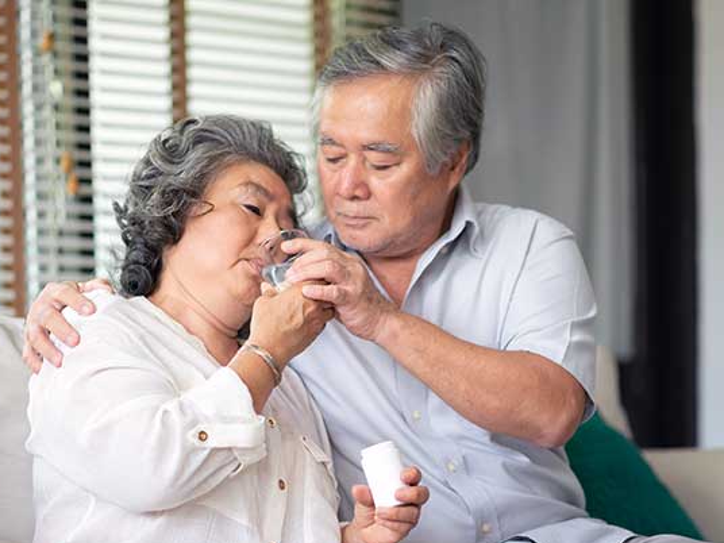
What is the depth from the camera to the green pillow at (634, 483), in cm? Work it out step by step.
Opposite edges: (596, 411), (692, 538)
Real size across the view ≈ 29.3 cm
Apparent size = √((692 - 596)² + (538 - 411)²) = 159 px
Focal length ≈ 1390 px
Depth = focal length × real size / apparent size = 1390 × 29.3 / 159 = 256.1 cm
